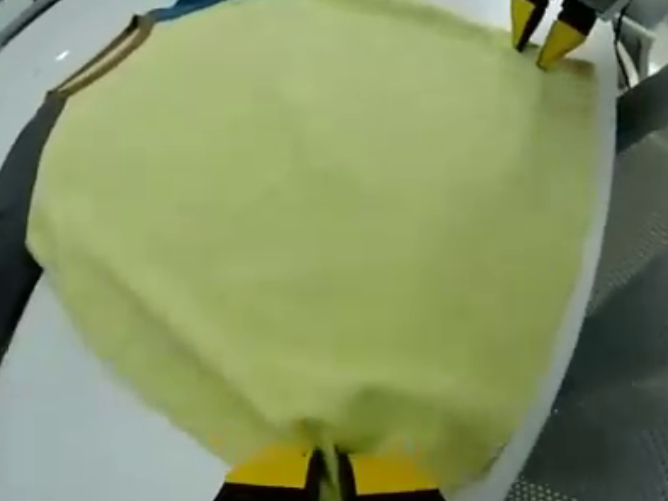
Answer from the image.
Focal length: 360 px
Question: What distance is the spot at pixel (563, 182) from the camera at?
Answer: Its depth is about 16.3 centimeters.

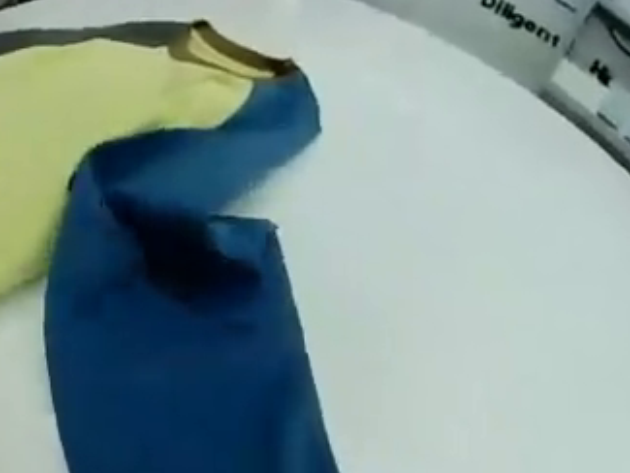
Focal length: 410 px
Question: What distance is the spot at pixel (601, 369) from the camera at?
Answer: Its depth is about 21.6 centimeters.

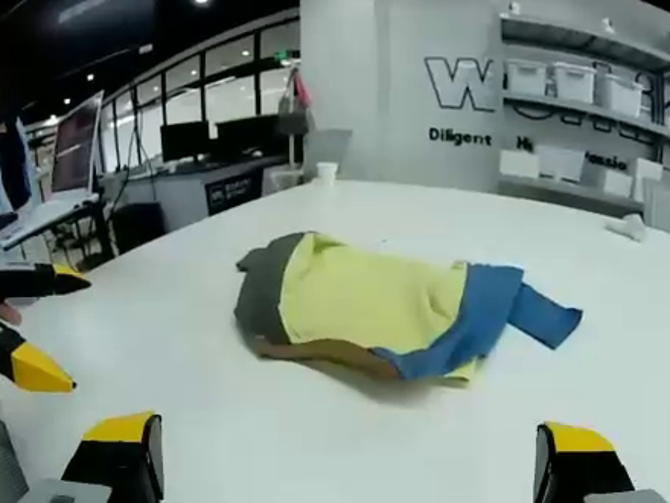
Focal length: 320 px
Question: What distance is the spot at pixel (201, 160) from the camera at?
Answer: Its depth is about 261.0 centimeters.

